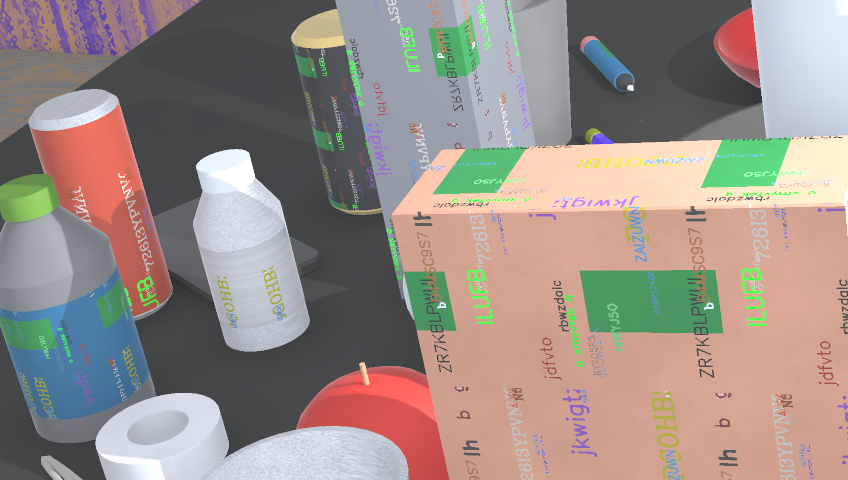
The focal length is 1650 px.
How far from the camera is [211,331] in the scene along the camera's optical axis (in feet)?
3.152

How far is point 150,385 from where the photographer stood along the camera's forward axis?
89.7cm

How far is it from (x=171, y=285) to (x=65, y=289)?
17.4 centimetres

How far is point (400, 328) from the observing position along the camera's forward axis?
3.018ft

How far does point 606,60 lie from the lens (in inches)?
47.09

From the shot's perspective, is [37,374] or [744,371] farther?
[37,374]

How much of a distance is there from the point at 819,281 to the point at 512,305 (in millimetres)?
110

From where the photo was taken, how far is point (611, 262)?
1.870 feet

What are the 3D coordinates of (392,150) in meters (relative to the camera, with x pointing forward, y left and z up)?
(0.903, 0.017, 0.049)

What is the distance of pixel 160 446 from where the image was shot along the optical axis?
81.7 cm

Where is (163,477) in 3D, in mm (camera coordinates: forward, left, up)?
(810, 128, -117)

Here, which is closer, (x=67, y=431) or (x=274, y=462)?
(x=274, y=462)

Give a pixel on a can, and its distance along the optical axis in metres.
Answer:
(104,187), 0.952 metres

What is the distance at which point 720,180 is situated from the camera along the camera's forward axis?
0.563 metres

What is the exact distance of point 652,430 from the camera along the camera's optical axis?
597mm

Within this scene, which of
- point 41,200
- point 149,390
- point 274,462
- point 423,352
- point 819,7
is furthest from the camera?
point 149,390

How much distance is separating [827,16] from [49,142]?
51.2 cm

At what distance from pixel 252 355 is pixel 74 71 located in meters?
3.875
